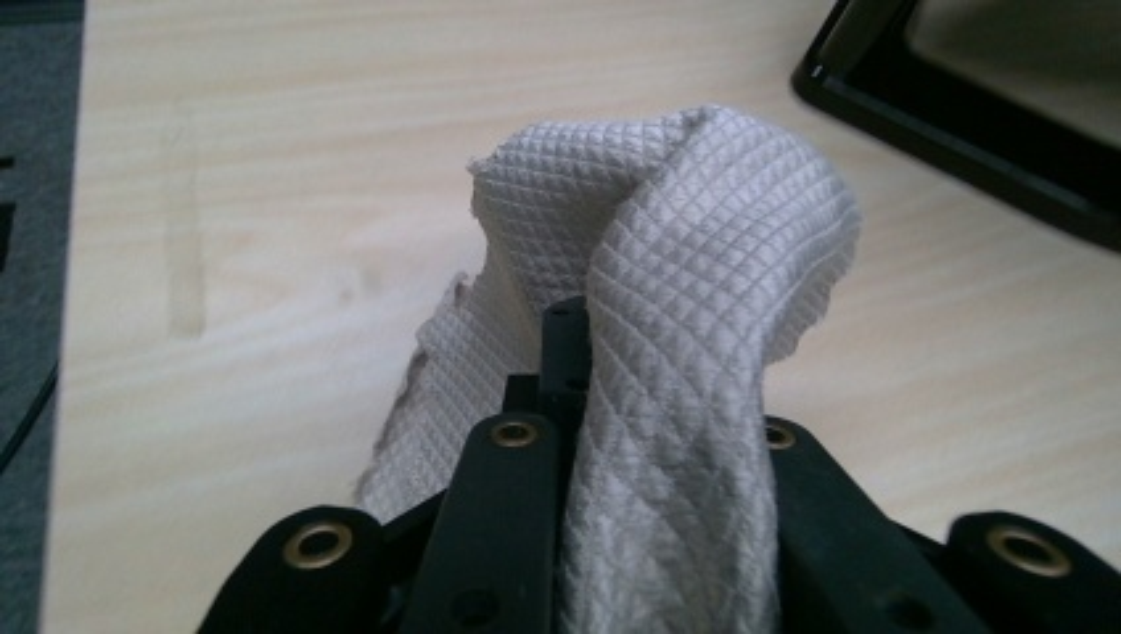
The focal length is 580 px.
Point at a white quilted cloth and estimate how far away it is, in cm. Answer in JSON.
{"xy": [678, 217], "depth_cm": 8.0}
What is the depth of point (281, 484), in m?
0.148
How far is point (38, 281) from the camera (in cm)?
81.1
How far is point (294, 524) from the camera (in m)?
0.064
